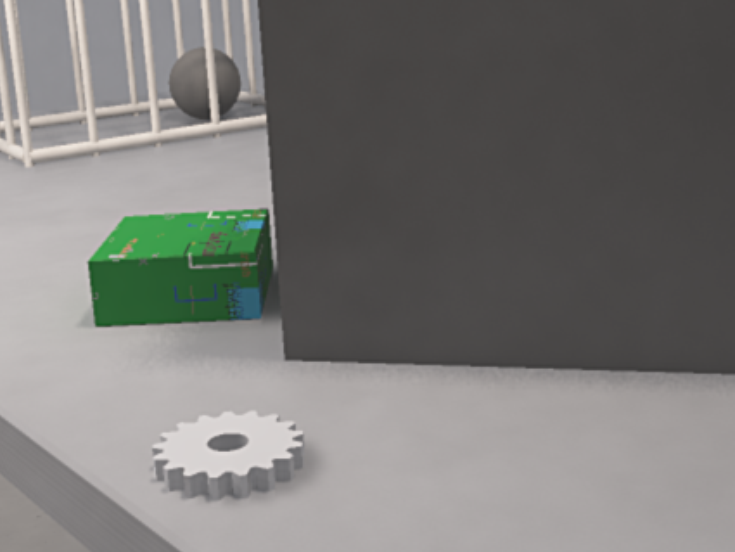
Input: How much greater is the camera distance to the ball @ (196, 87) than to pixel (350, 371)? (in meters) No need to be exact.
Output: 0.58 m
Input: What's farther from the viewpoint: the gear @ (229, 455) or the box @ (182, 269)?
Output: The box
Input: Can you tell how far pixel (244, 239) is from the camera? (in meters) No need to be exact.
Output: 0.48 m
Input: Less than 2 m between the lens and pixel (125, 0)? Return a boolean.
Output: True
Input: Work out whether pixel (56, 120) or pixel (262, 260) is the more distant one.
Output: Pixel (56, 120)
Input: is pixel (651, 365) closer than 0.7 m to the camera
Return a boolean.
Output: True
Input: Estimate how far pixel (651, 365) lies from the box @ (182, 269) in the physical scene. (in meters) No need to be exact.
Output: 0.19 m
